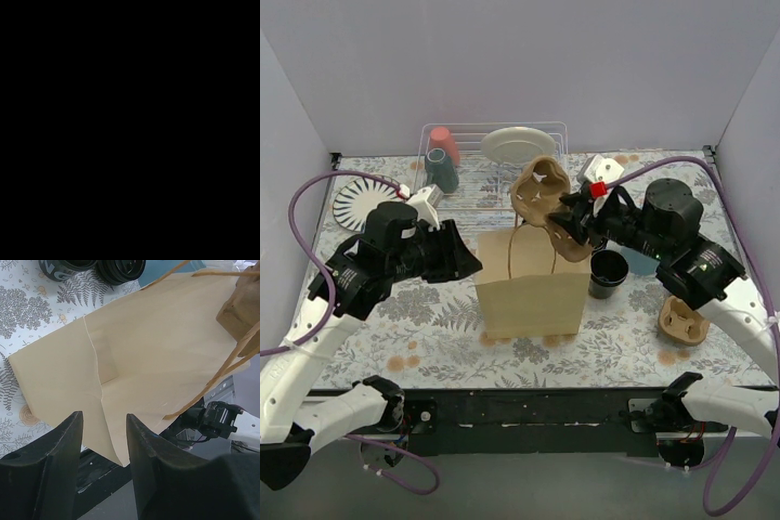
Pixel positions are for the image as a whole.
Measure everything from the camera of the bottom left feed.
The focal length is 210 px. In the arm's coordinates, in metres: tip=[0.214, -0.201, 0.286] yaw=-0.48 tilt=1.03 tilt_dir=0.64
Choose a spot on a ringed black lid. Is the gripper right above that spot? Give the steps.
Ringed black lid: at (121, 268)
Where the gripper would land: (15, 402)
Error right in the picture ≈ 0.171 m
Error up in the picture ≈ 0.255 m
Picture right, in the arm's axes = (cos(yaw), sin(yaw)) = (cos(-0.48), sin(-0.48)) = (0.887, -0.462)
Picture up, in the arm's axes = (-sin(yaw), cos(yaw)) = (0.462, 0.887)
Move = error right · picture right + error up · picture up = 0.171 · (0.887, -0.462) + 0.255 · (0.462, 0.887) = (0.269, 0.147) m
Goal = tip + move = (0.214, -0.201) + (0.269, 0.147) = (0.483, -0.054) m
Length of the move = √(0.269² + 0.147²) = 0.307 m
Lined up (within 0.02 m)? 0.307 ≥ 0.02, so no
